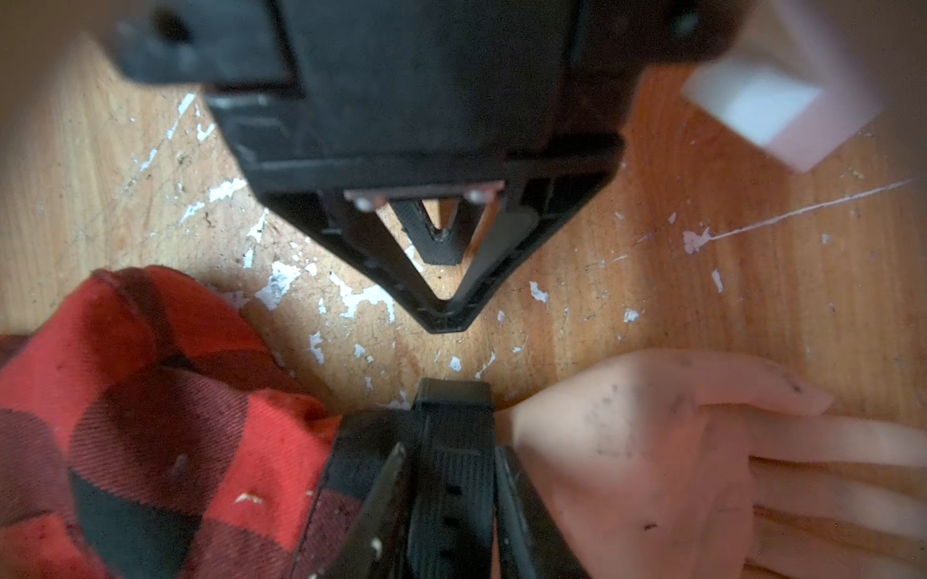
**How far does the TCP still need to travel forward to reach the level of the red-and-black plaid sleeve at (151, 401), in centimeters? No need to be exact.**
Approx. 2 cm

